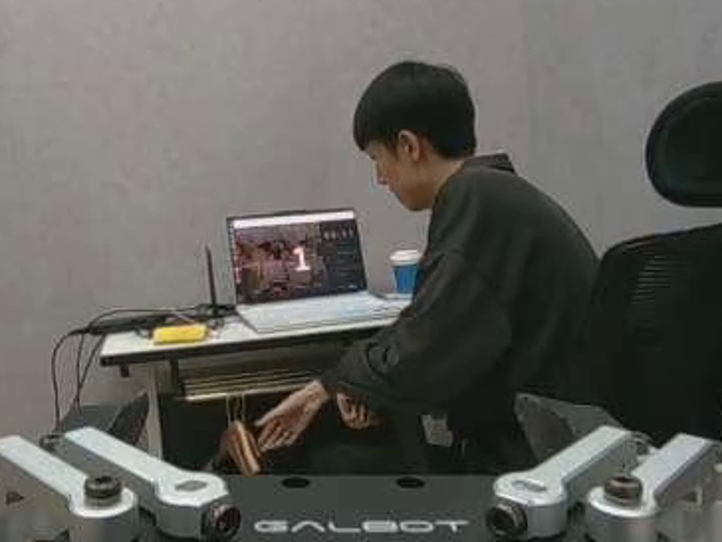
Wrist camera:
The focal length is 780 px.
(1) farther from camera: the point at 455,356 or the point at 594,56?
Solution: The point at 594,56
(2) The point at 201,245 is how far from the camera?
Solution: 2.15 m
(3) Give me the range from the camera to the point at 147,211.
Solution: 2.10 m
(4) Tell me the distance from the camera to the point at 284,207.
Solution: 2.20 m
